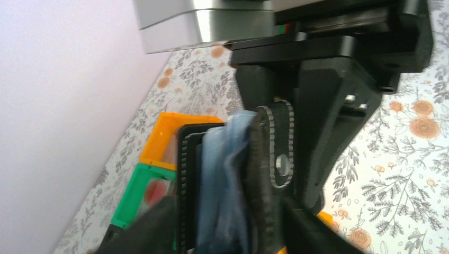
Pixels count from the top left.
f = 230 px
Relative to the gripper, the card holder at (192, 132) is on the left.
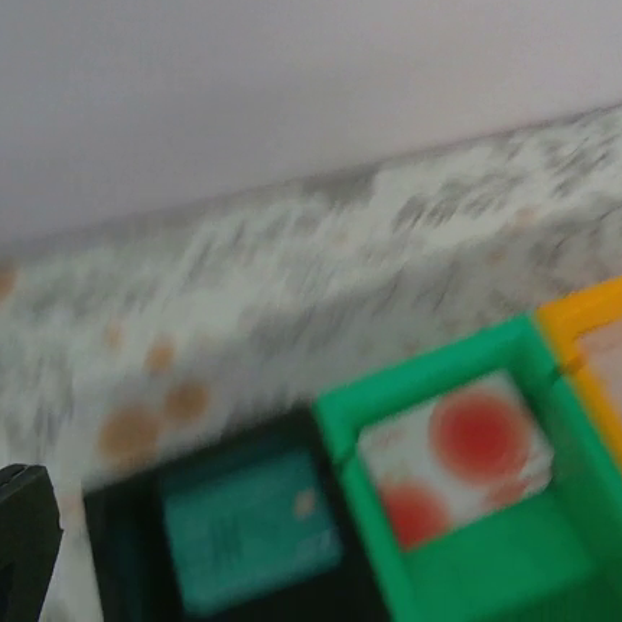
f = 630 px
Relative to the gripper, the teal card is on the left.
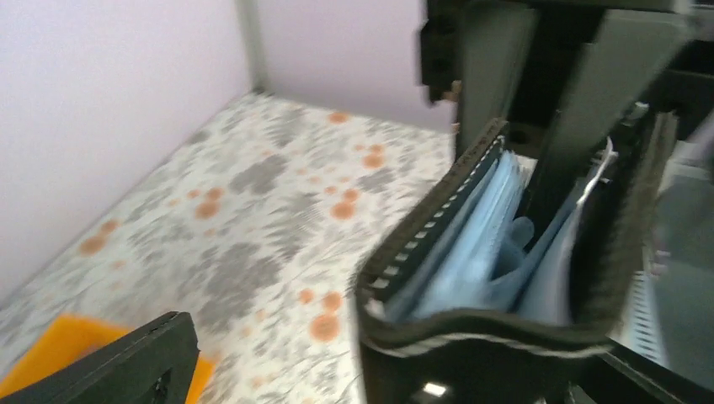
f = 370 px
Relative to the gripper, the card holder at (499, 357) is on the right.
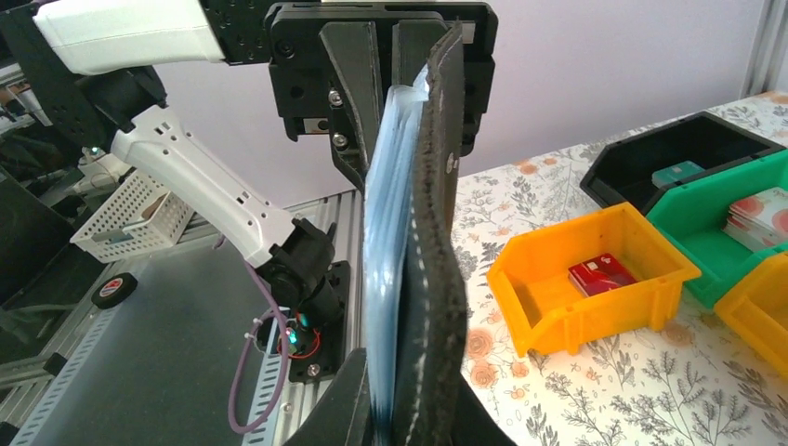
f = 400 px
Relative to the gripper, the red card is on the right.
